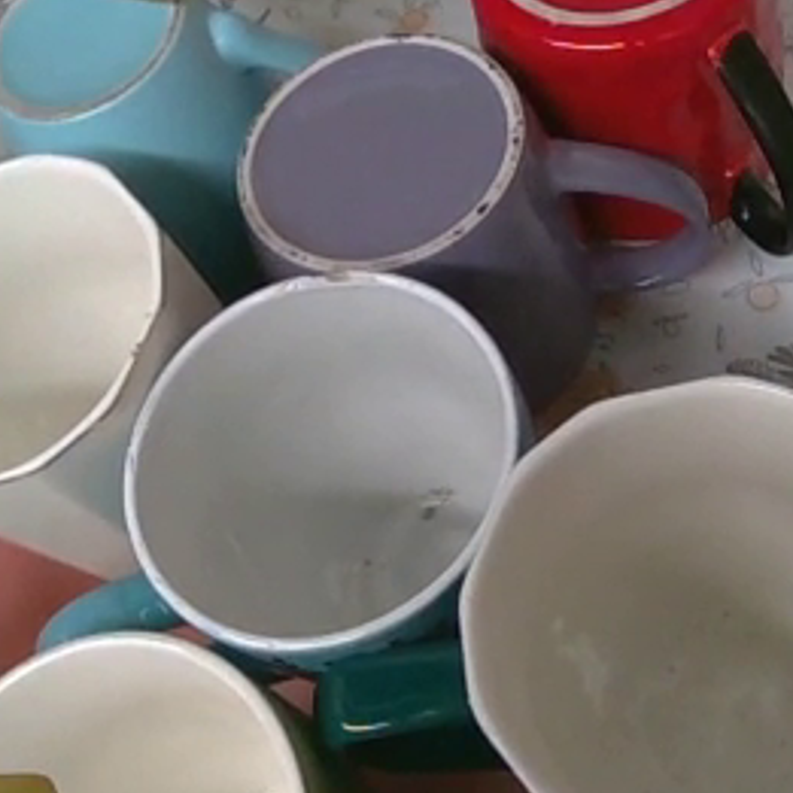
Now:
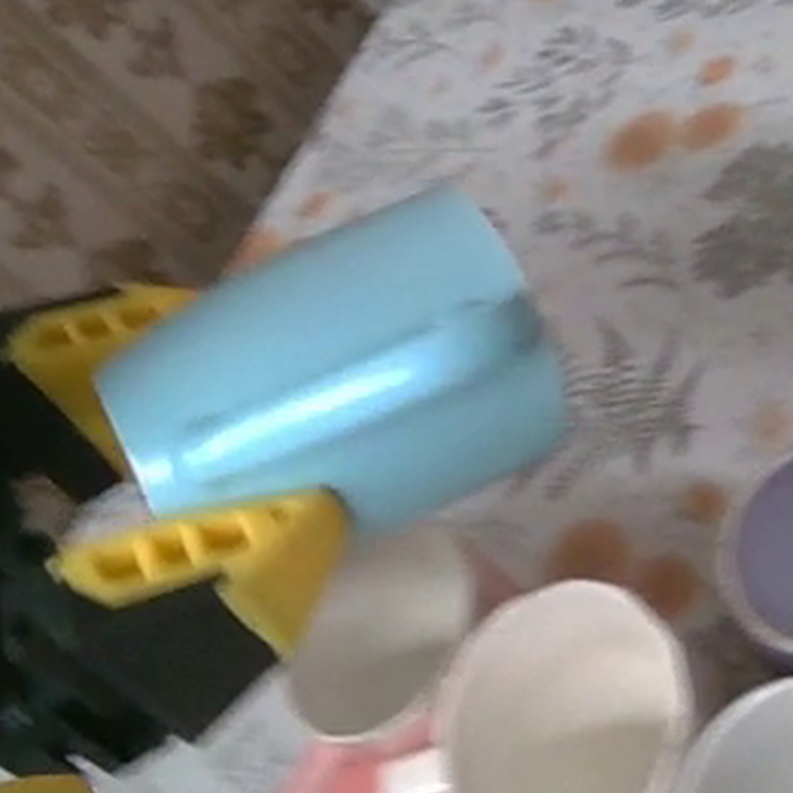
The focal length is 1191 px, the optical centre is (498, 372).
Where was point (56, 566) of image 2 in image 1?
out of view
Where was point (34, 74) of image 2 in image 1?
out of view
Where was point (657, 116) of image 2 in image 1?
out of view
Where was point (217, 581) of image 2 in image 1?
out of view
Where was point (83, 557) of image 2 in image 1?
out of view
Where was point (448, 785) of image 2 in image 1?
out of view
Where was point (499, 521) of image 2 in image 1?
out of view
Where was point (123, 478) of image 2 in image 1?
out of view
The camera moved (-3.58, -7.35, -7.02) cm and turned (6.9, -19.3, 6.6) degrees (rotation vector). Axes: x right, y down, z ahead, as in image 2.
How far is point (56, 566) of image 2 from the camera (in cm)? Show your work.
Match in image 1: out of view, so can't triangulate
Depth ≈ 26.6 cm
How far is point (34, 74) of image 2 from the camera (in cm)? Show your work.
Match in image 1: out of view, so can't triangulate
Depth ≈ 74.2 cm
